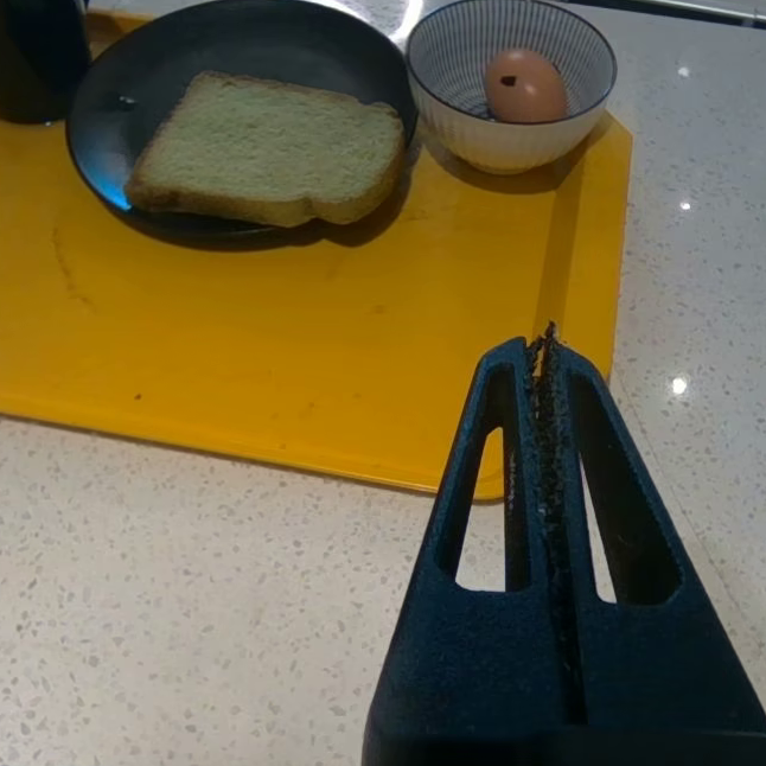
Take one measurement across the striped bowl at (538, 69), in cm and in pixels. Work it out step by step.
True span ≈ 11.3 cm
Edge pixels: (418, 110), (609, 46)
Span in pixels = √((609 - 418)² + (110 - 46)²) = 201 px
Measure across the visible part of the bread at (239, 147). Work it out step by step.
True span ≈ 14.0 cm
Edge pixels: (152, 137), (400, 168)
Span in pixels = √((400 - 152)² + (168 - 137)²) = 250 px
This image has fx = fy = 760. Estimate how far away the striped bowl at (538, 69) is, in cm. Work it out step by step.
Distance = focal length · true span / span in pixels = 760 · 11.3 / 201 = 42.7 cm
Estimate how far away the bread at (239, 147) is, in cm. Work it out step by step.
Distance = focal length · true span / span in pixels = 760 · 14.0 / 250 = 42.6 cm
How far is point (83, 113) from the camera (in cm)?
43.8
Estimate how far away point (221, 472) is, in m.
0.34
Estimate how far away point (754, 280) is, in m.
0.42
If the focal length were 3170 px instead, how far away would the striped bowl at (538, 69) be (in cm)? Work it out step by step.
Distance = focal length · true span / span in pixels = 3170 · 11.3 / 201 = 178.2 cm
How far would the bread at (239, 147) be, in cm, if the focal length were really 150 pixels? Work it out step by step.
Distance = focal length · true span / span in pixels = 150 · 14.0 / 250 = 8.4 cm
